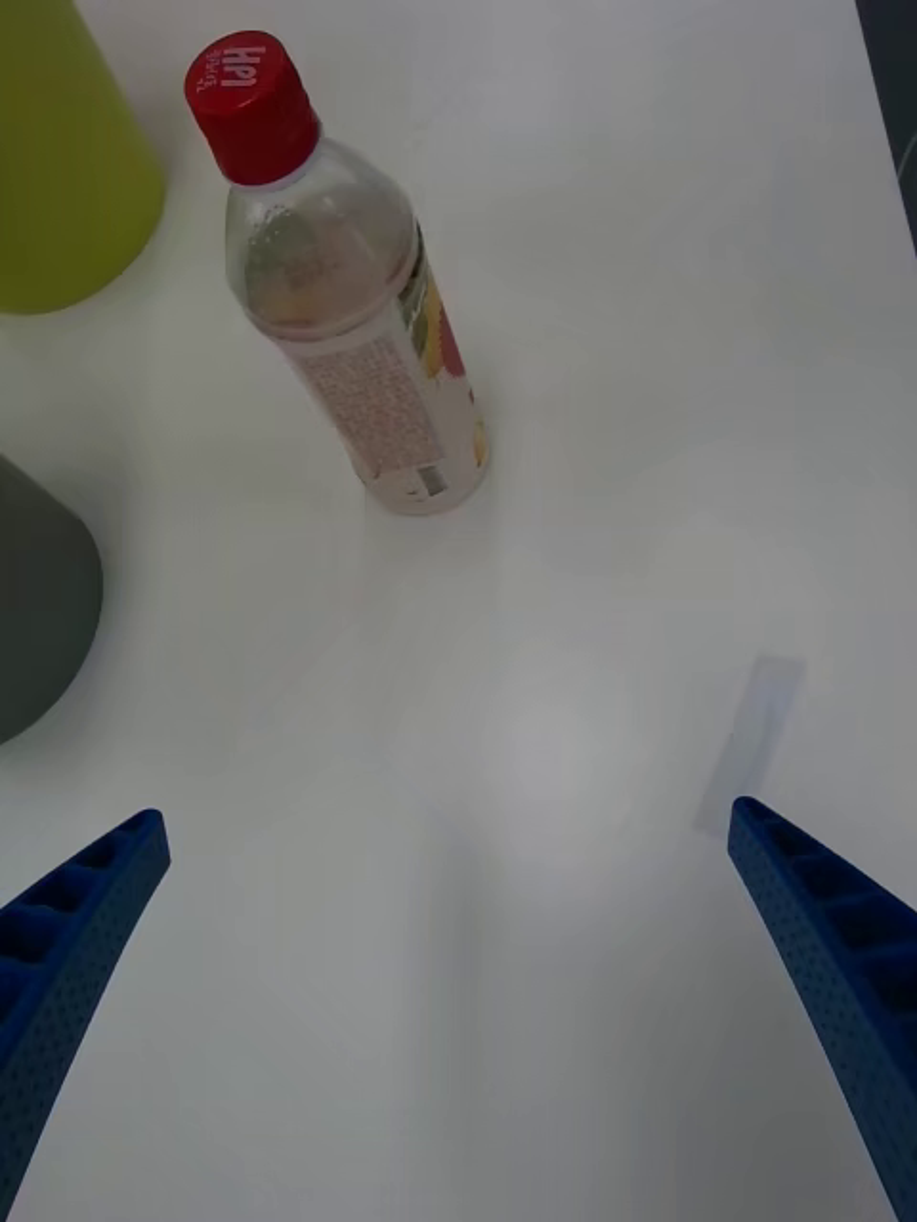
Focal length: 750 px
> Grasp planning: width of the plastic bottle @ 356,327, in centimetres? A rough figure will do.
6
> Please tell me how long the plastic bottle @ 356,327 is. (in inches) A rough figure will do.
8
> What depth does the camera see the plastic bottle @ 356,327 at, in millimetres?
247
